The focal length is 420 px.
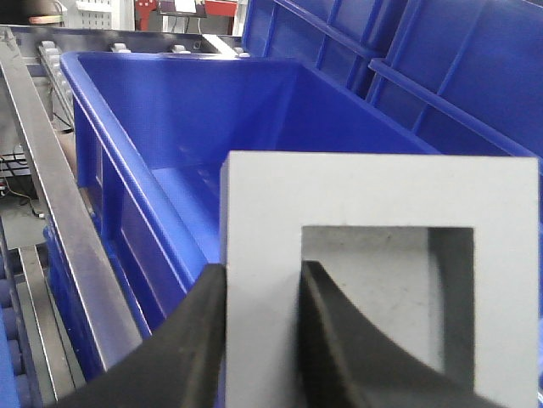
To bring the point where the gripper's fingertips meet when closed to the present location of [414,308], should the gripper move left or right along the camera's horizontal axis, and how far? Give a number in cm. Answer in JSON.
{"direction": "right", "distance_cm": 4.6}

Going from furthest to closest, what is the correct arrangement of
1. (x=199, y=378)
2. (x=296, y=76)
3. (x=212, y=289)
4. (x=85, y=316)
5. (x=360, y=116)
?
1. (x=296, y=76)
2. (x=360, y=116)
3. (x=85, y=316)
4. (x=212, y=289)
5. (x=199, y=378)

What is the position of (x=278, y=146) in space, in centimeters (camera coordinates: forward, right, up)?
(70.5, 3.0, 6.6)

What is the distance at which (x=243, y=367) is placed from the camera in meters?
0.10

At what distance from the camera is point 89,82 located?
1.398 ft

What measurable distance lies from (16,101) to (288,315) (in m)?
0.68

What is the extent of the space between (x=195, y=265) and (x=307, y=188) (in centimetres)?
17.2

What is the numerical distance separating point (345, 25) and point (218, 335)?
30.73 inches

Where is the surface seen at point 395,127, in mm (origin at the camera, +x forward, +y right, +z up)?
(525, 169, 73)

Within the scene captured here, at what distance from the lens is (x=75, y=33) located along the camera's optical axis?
3.016ft

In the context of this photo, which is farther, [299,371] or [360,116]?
[360,116]

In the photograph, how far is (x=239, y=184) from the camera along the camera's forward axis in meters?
0.10

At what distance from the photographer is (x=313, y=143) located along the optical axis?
0.64 m

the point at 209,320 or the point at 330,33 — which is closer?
the point at 209,320

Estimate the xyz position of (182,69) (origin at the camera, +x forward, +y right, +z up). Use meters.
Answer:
(0.538, -0.100, 0.149)

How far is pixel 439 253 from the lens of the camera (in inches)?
5.07

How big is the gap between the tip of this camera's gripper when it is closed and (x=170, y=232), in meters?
0.17

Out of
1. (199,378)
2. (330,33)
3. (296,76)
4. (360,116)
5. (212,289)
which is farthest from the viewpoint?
(330,33)

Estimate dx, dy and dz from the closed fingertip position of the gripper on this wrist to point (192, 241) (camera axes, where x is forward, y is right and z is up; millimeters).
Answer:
(156, -46, -7)

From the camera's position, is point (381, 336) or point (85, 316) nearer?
point (381, 336)

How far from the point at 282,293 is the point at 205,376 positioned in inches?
1.42

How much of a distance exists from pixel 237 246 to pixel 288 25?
35.39 inches

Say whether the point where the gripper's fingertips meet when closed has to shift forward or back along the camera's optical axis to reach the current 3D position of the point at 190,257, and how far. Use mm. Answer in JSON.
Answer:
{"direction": "forward", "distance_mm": 146}

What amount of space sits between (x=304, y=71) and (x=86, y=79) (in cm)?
32.5

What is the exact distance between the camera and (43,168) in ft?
1.74

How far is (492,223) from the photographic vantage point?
0.12 meters

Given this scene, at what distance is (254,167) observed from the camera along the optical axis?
102 mm
